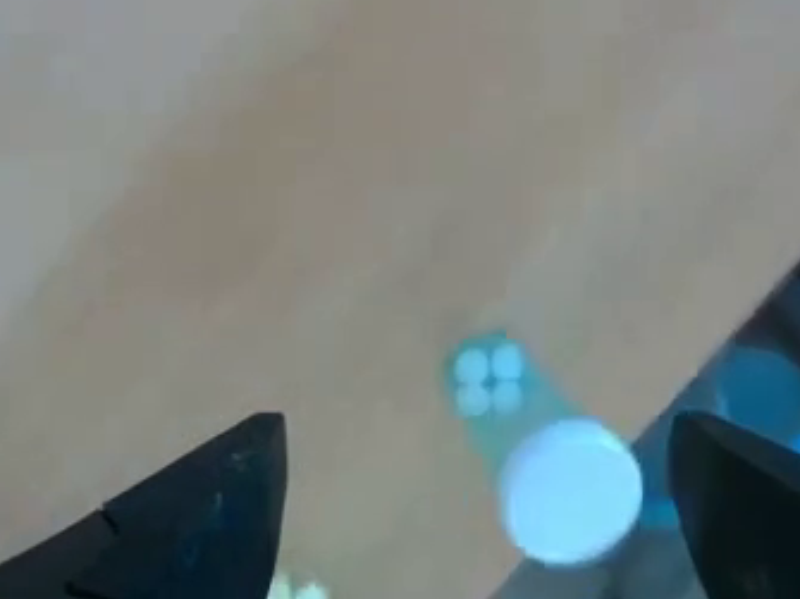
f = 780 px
open gripper how much for the white cap near (569,478)? Reply in plain English.
Answer: Around 2.7 centimetres across.
What is the depth value of the white cap near (569,478)? Reply in plain English.
Answer: 14.2 centimetres.
